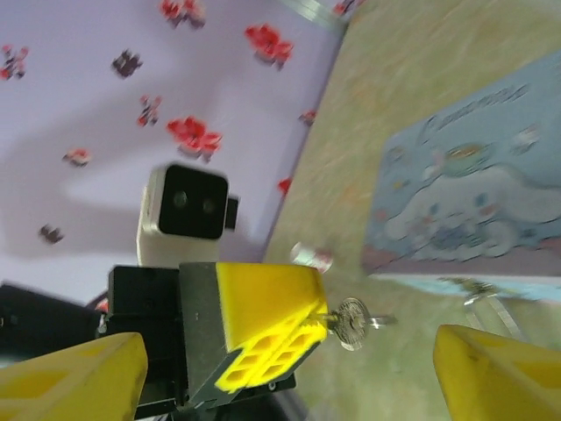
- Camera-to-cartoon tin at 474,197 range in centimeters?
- 20.4 centimetres
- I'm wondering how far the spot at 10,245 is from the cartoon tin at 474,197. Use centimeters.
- 77.2 centimetres
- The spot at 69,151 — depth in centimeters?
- 66.5 centimetres
